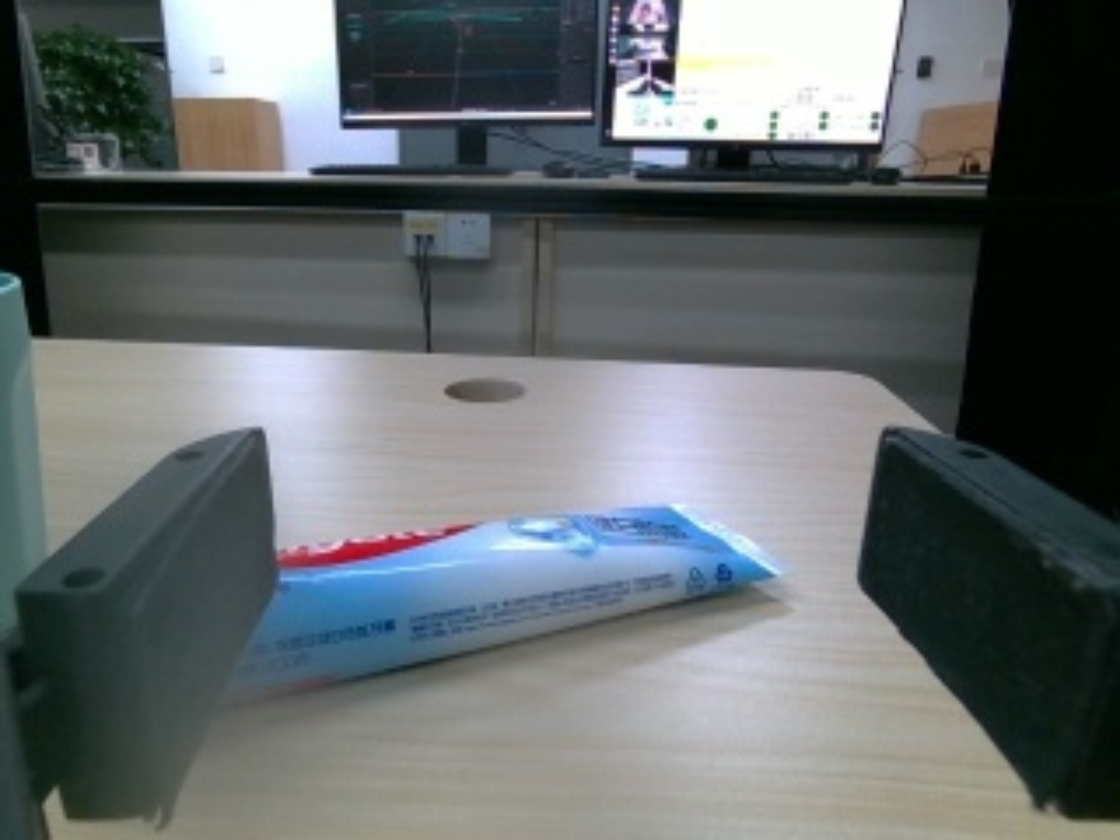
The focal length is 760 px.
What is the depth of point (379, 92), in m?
1.74
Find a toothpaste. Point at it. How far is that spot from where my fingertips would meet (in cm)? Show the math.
Where the fingertips would meet: at (562, 463), depth ≈ 11.2 cm
Toothpaste: at (498, 586), depth ≈ 21.3 cm
Ahead = object depth − fingertip depth = 21.3 − 11.2 = 10.1 cm
Right of the fingertips ≈ -1.0 cm
Down from the fingertips ≈ 4.0 cm
Distance = √(ahead² + right² + down²) = √(10.1² + (-1.0)² + 4.0²) = 10.9 cm
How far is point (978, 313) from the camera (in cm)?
105.9
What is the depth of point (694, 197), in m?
1.06
